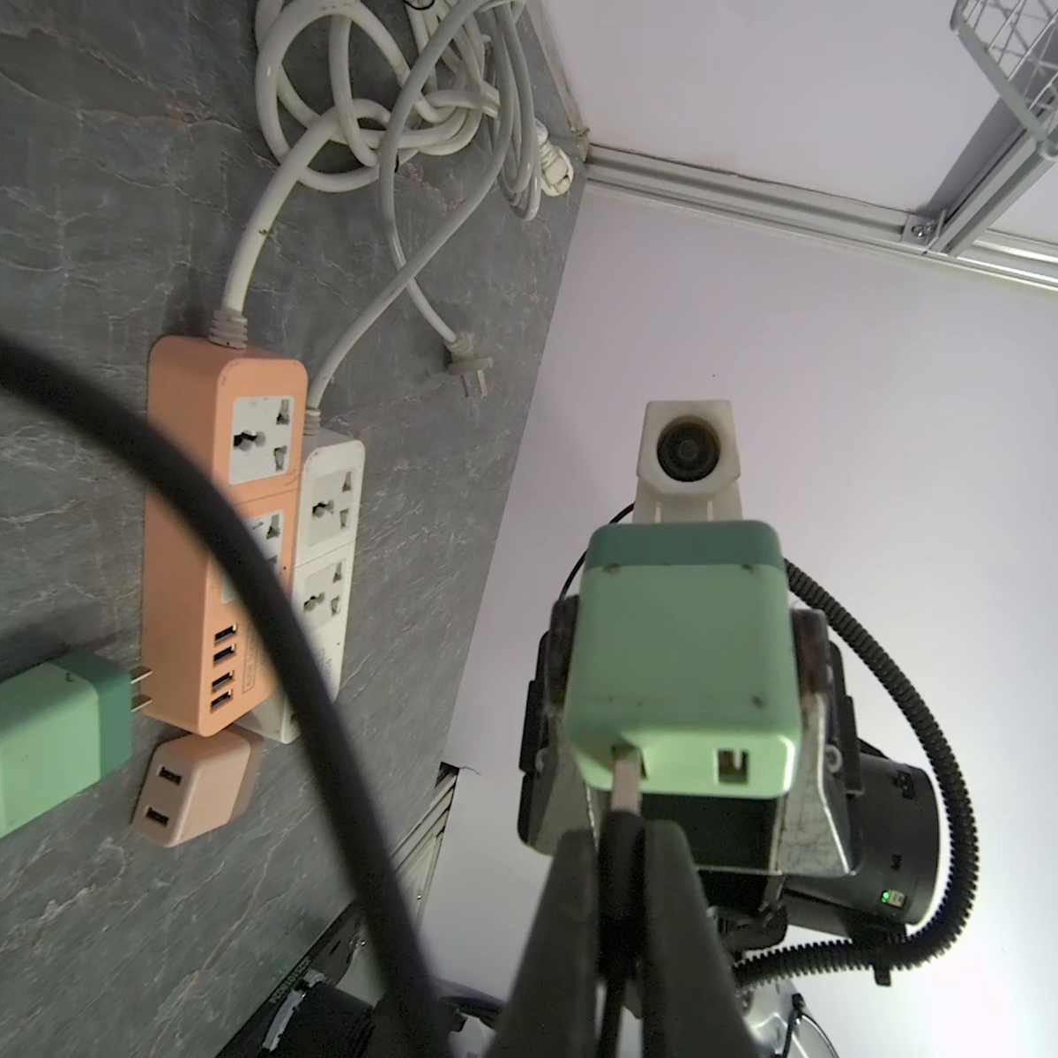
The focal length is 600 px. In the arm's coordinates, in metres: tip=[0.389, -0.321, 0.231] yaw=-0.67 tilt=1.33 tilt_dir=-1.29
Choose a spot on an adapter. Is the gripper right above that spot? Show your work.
Adapter: pixel (680, 659)
Where the gripper would land: left of the image
Gap right in the image ~ 0.028 m
Gap up in the image ~ 0.016 m
Image right, in the arm's axes = (cos(yaw), sin(yaw)) = (cos(-0.67), sin(-0.67)) = (0.784, -0.621)
Image up, in the arm's axes = (-sin(yaw), cos(yaw)) = (0.621, 0.784)
Move = gap right * image right + gap up * image up = 0.028 * (0.784, -0.621) + 0.016 * (0.621, 0.784) = (0.032, -0.005) m
Target = tip + move = (0.389, -0.321) + (0.032, -0.005) = (0.421, -0.326) m
Length of the move = sqrt(0.032**2 + (-0.005)**2) = 0.032 m
Lined up (within 0.02 m)? 0.032 >= 0.02, so no
